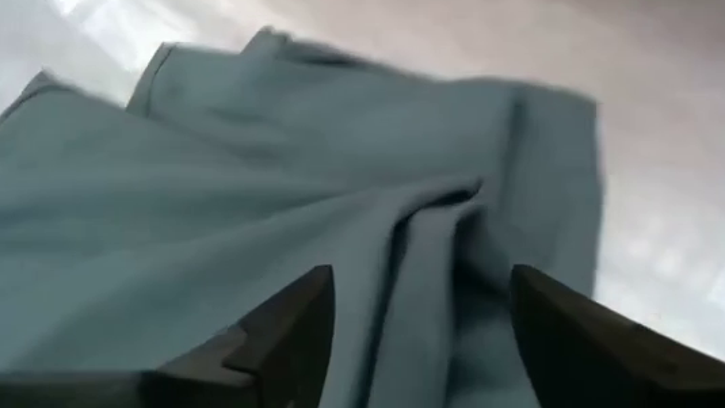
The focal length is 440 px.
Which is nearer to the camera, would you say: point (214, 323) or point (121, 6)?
point (214, 323)
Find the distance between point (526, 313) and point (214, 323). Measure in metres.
0.148
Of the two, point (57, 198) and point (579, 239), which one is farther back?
point (57, 198)
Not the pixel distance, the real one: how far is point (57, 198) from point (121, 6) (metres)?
0.126
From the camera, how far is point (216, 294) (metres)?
0.199
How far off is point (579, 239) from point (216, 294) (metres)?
0.156
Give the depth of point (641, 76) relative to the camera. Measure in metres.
0.182
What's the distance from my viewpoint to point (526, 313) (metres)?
0.092
